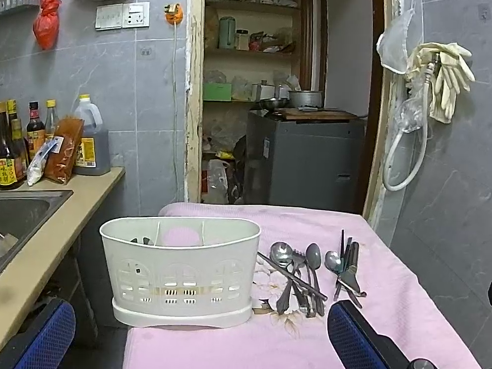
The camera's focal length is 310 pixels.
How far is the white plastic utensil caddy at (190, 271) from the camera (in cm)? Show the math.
Actual span: about 16.9 cm
Endpoints: (109, 271), (253, 272)
Span in the image = sqrt((253 - 109)^2 + (272 - 271)^2) = 144 px
Distance = focal length * actual span / span in the image = 310 * 16.9 / 144 = 36.4 cm
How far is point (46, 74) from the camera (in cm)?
83.0
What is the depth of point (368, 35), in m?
1.142
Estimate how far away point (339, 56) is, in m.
1.517
